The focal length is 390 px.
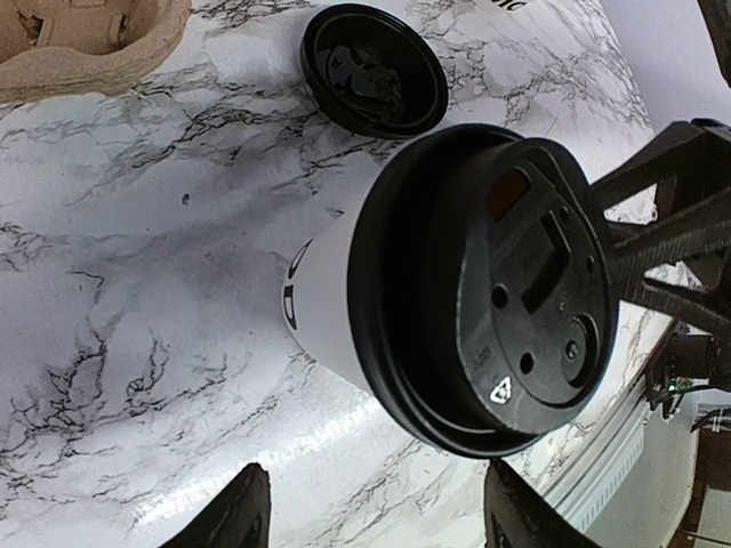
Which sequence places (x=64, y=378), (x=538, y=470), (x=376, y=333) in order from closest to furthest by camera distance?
(x=376, y=333) < (x=64, y=378) < (x=538, y=470)

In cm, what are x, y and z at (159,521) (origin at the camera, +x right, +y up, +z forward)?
(-9.9, -11.1, 13.6)

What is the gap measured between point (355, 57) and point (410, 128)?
0.06 meters

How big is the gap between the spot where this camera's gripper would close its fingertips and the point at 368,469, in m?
0.11

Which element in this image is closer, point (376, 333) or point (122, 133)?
point (376, 333)

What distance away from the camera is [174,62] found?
152 mm

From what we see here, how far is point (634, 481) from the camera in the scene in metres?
0.38

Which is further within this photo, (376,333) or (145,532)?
(145,532)

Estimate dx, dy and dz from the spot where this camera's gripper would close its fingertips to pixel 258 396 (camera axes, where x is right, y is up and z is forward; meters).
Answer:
(-0.053, 0.000, 0.073)

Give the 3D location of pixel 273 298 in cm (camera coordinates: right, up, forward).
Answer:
(-4.6, -0.8, 17.3)

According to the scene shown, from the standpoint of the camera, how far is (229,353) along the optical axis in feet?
0.53

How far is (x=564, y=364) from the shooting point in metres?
0.09

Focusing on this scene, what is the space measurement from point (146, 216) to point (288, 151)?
0.07 meters

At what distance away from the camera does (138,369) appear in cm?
14.0

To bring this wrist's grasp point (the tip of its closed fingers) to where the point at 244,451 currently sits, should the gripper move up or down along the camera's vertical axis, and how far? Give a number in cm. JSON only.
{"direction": "down", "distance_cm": 2.6}

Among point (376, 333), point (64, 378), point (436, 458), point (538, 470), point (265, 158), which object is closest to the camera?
point (376, 333)

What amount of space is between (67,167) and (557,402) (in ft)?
0.66

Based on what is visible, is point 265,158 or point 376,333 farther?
point 265,158

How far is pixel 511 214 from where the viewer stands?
0.257 feet

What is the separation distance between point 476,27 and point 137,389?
339 mm

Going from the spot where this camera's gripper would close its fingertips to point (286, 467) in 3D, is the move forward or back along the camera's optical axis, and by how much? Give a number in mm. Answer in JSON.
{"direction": "forward", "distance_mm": 76}

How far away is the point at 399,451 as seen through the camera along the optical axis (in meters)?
0.20

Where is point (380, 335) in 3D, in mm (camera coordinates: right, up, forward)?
(2, -11, 78)

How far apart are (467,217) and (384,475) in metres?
0.17

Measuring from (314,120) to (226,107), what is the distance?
0.05m

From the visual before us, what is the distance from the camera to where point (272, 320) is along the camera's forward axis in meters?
0.17

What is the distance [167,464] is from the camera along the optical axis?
14.2cm
